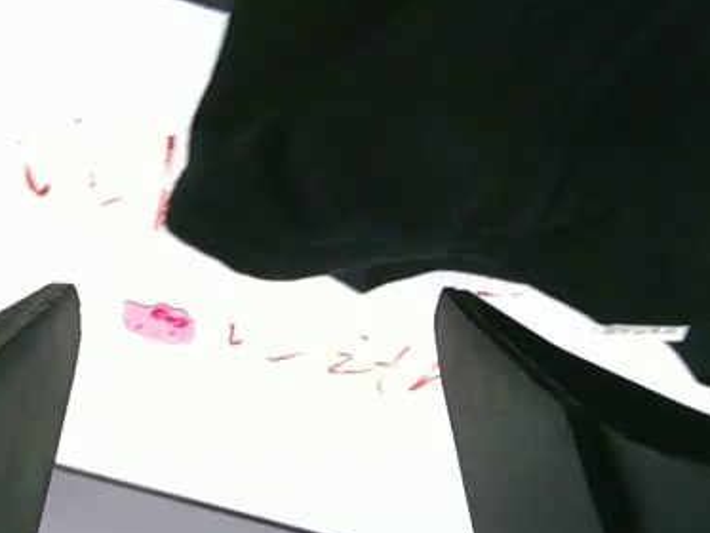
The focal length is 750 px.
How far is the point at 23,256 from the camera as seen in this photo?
24.9cm

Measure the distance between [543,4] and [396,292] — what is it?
11.1 centimetres

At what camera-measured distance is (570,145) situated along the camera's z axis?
17.5 centimetres

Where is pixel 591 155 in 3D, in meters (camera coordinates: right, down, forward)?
(0.054, -0.026, 0.178)

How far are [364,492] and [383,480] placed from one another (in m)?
0.016

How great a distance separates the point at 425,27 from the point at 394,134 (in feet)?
0.078

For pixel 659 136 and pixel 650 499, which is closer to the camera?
pixel 650 499

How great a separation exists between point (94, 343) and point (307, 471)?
0.120 meters

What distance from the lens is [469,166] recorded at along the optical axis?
0.171m

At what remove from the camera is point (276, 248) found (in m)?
0.176

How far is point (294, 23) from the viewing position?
0.519 feet

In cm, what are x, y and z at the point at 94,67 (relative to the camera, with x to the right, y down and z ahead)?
(-6.8, -5.2, 18.5)

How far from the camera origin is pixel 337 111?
16.3 centimetres

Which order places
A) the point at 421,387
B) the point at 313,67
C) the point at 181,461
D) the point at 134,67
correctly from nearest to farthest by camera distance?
the point at 313,67, the point at 134,67, the point at 421,387, the point at 181,461

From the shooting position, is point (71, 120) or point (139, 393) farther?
point (139, 393)

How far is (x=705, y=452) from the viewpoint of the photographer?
0.070 metres

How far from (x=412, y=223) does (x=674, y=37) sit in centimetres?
6.9

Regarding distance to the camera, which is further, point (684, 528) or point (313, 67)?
point (313, 67)

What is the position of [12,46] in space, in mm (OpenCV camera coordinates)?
(-89, -57, 182)

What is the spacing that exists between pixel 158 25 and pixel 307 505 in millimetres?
272

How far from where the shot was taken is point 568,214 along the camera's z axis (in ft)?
0.618

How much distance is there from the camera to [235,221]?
173mm

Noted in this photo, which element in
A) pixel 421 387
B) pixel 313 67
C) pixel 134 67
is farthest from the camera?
pixel 421 387
